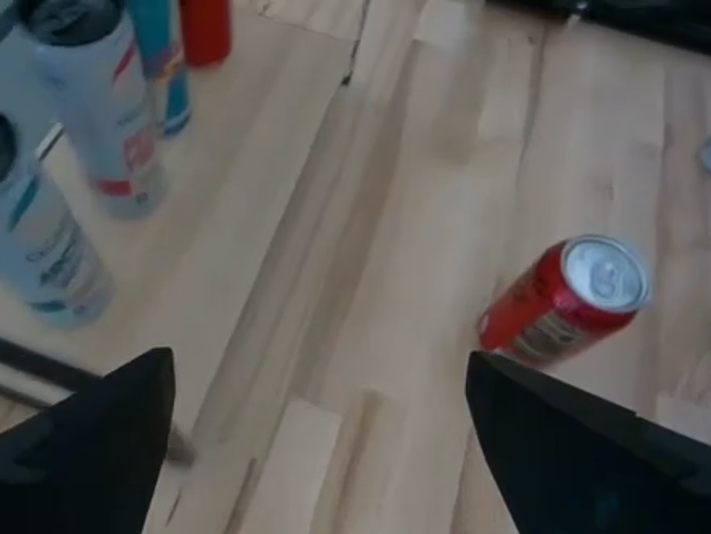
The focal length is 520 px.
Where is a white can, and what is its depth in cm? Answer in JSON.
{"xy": [78, 25], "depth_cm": 26.5}
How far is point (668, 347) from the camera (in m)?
0.430
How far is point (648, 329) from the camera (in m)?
0.436
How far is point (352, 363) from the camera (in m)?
0.405
